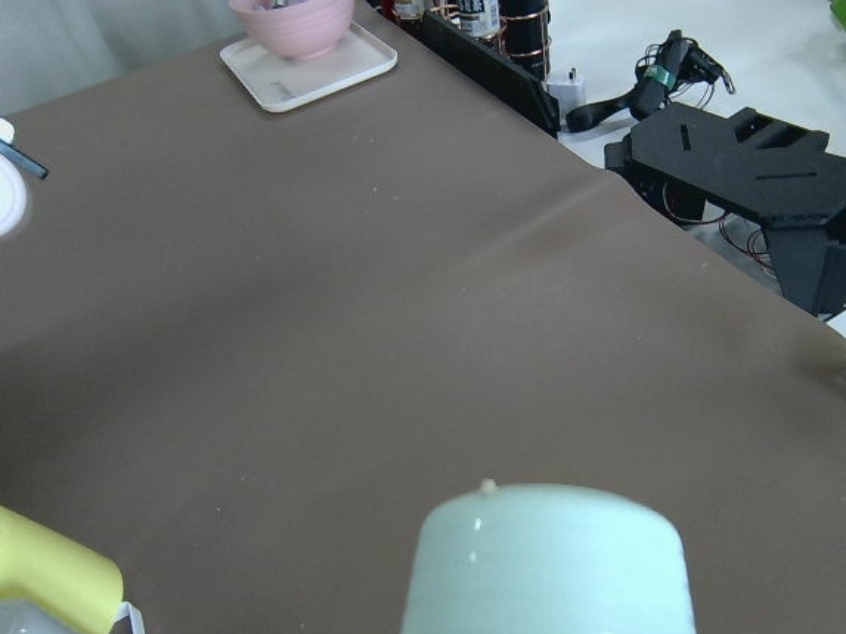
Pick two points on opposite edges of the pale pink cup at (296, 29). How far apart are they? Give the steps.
True size ≈ 14.9 cm
Edges: (247, 29), (346, 29)
Size in pixels = 346 - 247 = 99 px
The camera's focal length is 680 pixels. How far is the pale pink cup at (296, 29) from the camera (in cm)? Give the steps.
Depth = focal length * true size / size in pixels = 680 * 14.9 / 99 = 102.3 cm
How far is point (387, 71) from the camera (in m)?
1.018
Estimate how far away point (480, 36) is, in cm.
103.3
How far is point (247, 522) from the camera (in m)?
0.509
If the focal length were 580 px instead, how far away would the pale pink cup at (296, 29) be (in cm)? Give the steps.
Depth = focal length * true size / size in pixels = 580 * 14.9 / 99 = 87.3 cm
